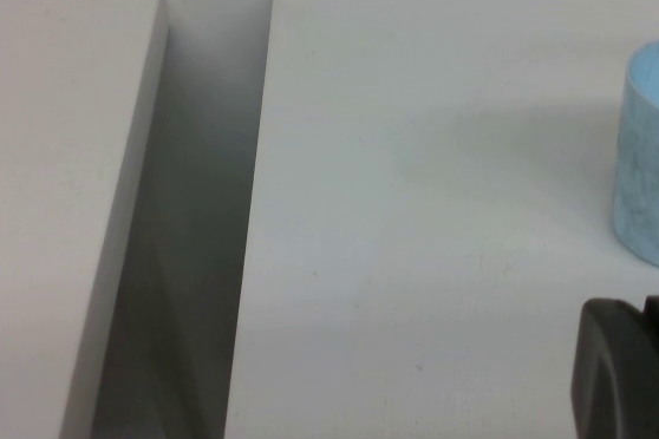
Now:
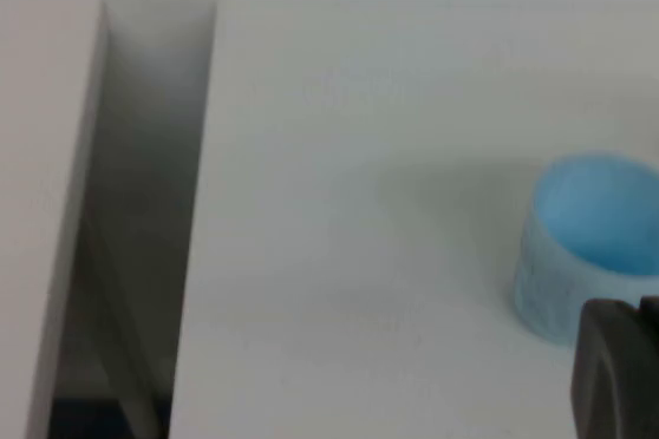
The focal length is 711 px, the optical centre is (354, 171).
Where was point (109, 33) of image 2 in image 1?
[168, 27]
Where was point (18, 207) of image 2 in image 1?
[71, 150]
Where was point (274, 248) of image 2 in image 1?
[338, 181]
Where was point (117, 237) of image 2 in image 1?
[173, 261]
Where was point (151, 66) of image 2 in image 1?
[208, 61]
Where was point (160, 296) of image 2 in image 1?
[215, 332]
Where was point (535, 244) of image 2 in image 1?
[637, 123]
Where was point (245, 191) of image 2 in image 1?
[305, 134]
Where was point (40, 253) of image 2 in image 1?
[92, 188]
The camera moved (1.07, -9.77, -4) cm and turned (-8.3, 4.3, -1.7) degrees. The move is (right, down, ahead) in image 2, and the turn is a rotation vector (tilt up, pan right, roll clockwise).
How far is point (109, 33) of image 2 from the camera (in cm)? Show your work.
Same point in image 1: (168, 27)
Lens distortion: small
With the camera's turn undone = (168, 27) rotated by (8.3, -4.3, 1.7) degrees = (107, -96)
Shift in y = -96 − 33 = -129 px
Pixels from centre = -96 − 171 = -267 px
Depth = (focal length × move down − pixels from centre × move ahead) / shift = (711 × (-9.77) − (-267) × (-4)) / (-129) = (-6946.47 − 1068) / (-129) = -8014.47 / (-129) = 62.1 cm
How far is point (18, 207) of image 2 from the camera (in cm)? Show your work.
Same point in image 1: (71, 150)
Lens distortion: small
With the camera's turn undone = (71, 150) rotated by (8.3, -4.3, 1.7) degrees = (4, 33)
Shift in y = 33 − 207 = -174 px
Pixels from centre = 33 − 171 = -138 px
Depth = (focal length × move down − pixels from centre × move ahead) / shift = (711 × (-9.77) − (-138) × (-4)) / (-174) = (-6946.47 − 552) / (-174) = -7498.47 / (-174) = 43.1 cm
